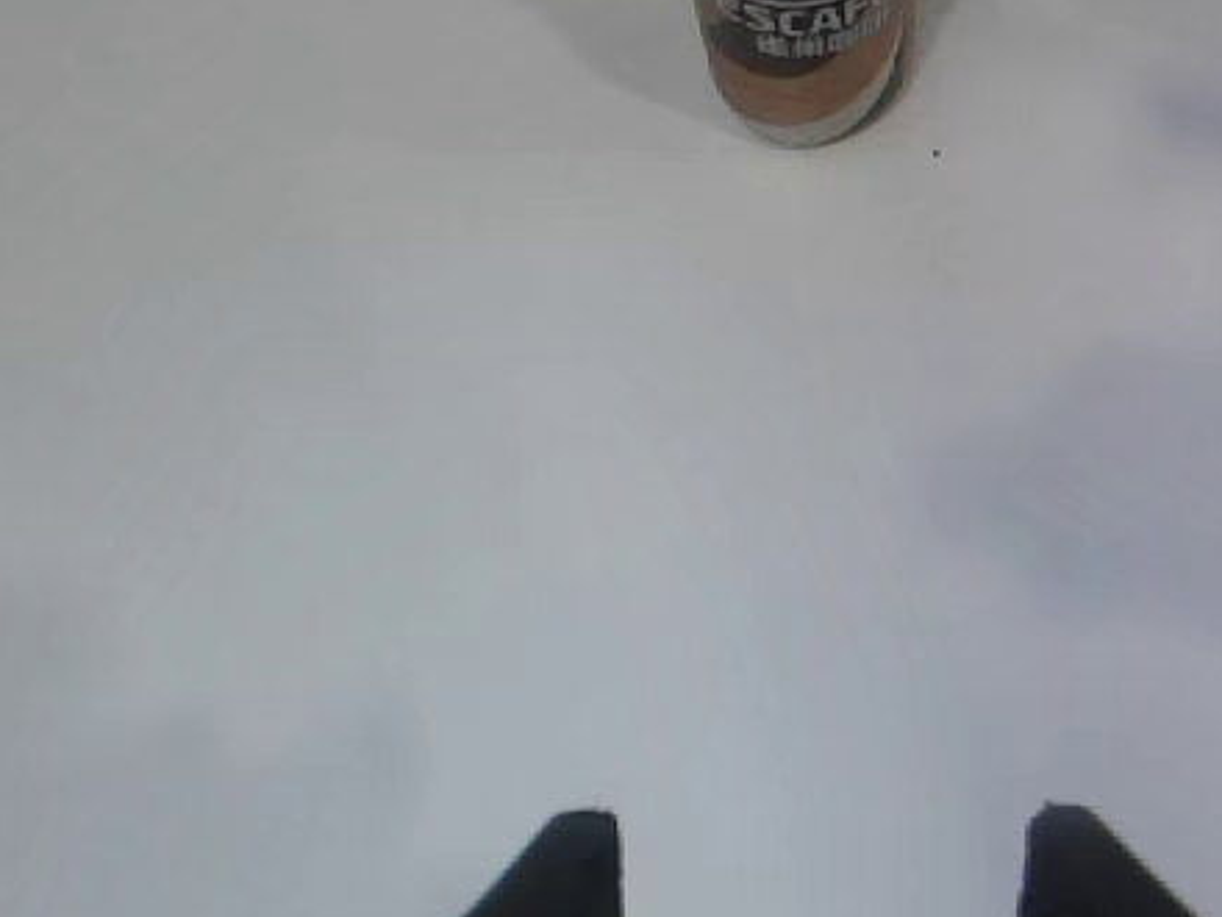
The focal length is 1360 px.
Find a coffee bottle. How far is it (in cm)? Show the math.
Location: (798, 20)
Opposite edges: (701, 37), (912, 37)
Size in the image = 912 - 701 = 211 px
Actual size ~ 5.5 cm
Depth = focal length * actual size / size in the image = 1360 * 5.5 / 211 = 35.5 cm
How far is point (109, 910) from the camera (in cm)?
34.7
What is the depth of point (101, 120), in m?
0.401
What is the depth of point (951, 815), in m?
0.338
